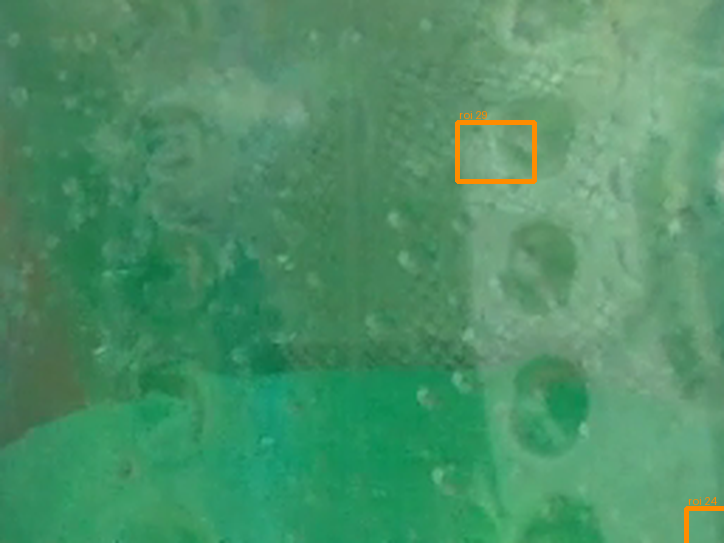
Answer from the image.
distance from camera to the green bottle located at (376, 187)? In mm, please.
Roughly 64 mm from the viewpoint.

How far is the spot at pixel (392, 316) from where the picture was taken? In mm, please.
Roughly 63 mm from the viewpoint.

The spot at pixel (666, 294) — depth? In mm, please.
It's roughly 68 mm from the lens.

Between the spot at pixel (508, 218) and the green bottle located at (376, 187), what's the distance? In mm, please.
The distance is about 8 mm.

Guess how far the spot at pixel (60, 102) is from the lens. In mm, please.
The spot at pixel (60, 102) sits about 70 mm away.

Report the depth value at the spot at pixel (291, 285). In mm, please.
Around 64 mm.

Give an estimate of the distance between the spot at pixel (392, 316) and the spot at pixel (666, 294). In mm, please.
Just about 18 mm.

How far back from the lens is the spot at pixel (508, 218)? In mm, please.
I'd estimate 64 mm.

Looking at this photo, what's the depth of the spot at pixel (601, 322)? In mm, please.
Approximately 66 mm.

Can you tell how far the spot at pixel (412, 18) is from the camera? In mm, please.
Estimated at 64 mm.

